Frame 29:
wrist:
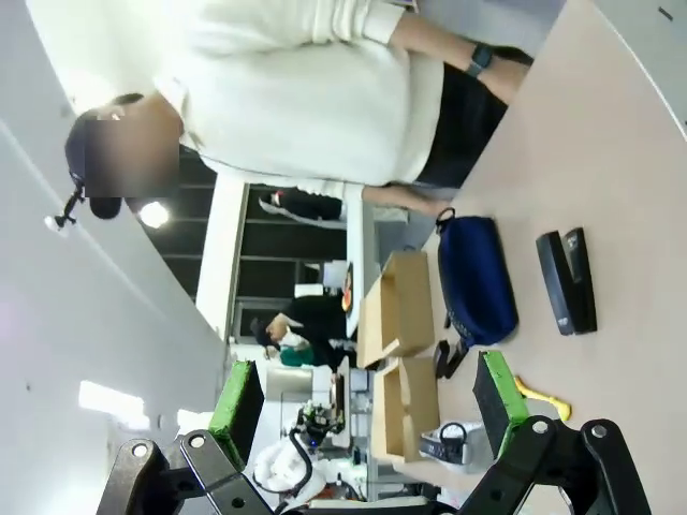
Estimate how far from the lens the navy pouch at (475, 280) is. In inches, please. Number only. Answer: 22.6
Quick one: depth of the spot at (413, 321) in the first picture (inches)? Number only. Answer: 35.4
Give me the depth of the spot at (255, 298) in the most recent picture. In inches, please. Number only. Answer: 244.0
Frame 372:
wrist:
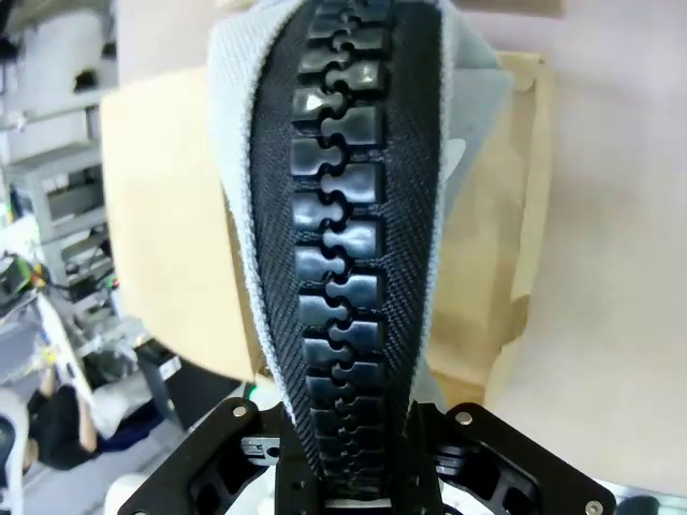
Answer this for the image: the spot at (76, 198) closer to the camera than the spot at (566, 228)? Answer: Nope
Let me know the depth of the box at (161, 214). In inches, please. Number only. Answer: 11.3
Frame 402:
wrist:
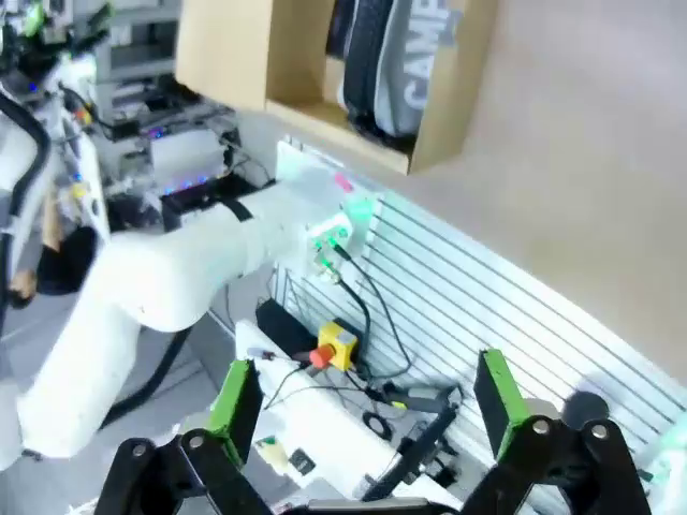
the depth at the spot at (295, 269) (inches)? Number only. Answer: 27.0
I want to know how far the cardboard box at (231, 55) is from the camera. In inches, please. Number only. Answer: 14.6
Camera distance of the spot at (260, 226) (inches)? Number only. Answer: 22.2
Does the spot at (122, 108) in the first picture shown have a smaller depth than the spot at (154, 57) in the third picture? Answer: Yep
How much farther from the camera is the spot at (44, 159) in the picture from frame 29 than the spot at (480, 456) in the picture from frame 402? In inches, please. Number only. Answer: 39.8
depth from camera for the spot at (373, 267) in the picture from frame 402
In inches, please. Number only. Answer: 26.8
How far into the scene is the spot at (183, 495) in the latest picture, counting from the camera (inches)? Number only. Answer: 3.5
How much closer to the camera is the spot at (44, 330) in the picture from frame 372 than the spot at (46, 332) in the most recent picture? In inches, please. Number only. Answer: 44.0
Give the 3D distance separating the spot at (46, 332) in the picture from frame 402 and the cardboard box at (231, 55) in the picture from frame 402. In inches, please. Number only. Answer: 146.6
